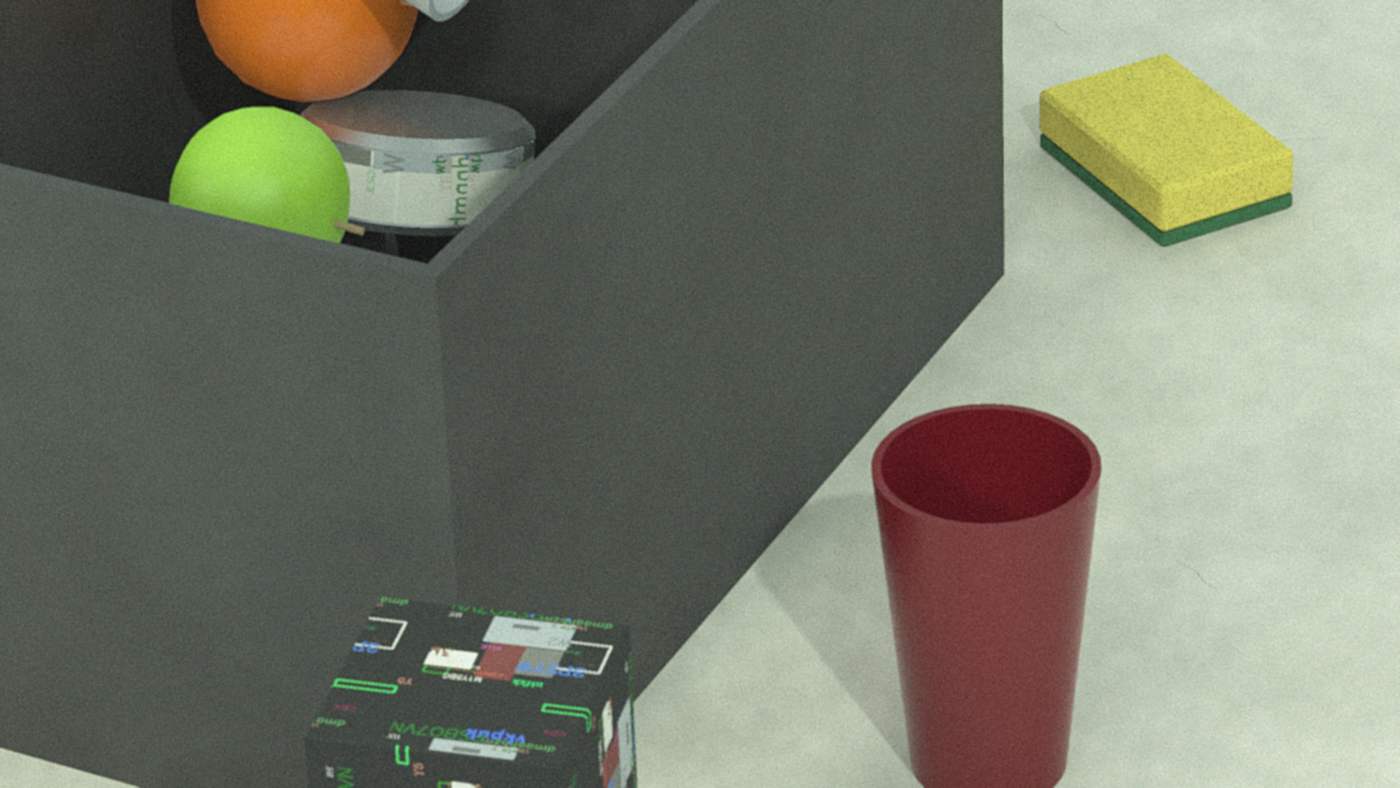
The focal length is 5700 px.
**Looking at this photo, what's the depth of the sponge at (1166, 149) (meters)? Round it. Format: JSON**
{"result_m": 2.1}

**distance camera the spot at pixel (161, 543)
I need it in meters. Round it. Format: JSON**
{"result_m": 1.8}

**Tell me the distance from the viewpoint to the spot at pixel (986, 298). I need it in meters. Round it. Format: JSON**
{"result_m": 2.1}

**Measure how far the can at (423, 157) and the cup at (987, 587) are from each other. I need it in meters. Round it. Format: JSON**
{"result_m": 0.3}

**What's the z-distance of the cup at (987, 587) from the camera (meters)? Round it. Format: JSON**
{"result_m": 1.7}

